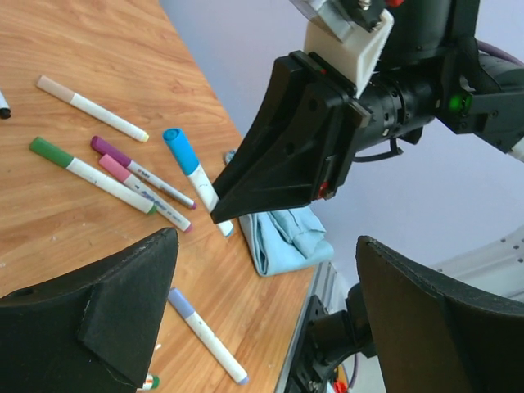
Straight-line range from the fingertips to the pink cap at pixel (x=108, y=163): 9.2 inches.
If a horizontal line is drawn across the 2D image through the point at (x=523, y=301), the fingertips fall above it.
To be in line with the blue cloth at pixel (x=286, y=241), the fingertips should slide 1.2 inches to the right.
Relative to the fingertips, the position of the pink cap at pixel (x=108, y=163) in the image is higher.
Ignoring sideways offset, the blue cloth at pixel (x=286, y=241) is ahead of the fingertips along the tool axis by 8.7 inches.
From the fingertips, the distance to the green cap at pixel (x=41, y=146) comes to 8.8 inches.
